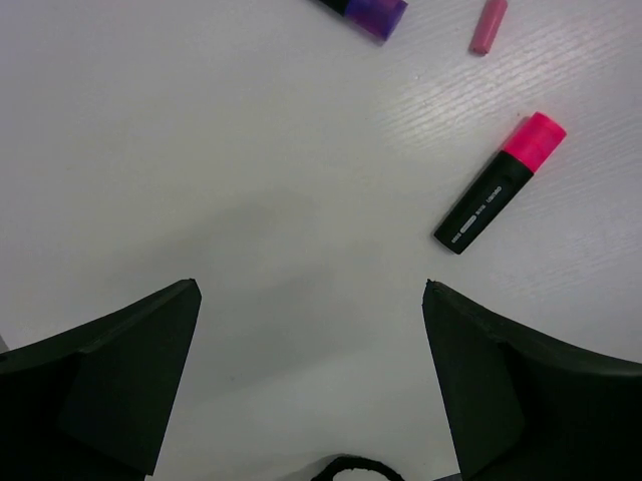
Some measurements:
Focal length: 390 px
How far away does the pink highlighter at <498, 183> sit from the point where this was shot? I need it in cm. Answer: 25.8cm
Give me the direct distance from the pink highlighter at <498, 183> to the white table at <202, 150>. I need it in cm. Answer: 20.6cm
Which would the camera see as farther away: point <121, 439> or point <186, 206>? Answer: point <186, 206>
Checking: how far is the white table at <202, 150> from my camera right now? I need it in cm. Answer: 28.3cm
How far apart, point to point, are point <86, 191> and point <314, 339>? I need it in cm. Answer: 20.6cm
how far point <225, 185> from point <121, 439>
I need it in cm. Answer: 21.2cm
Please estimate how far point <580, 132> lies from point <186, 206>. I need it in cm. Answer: 28.0cm
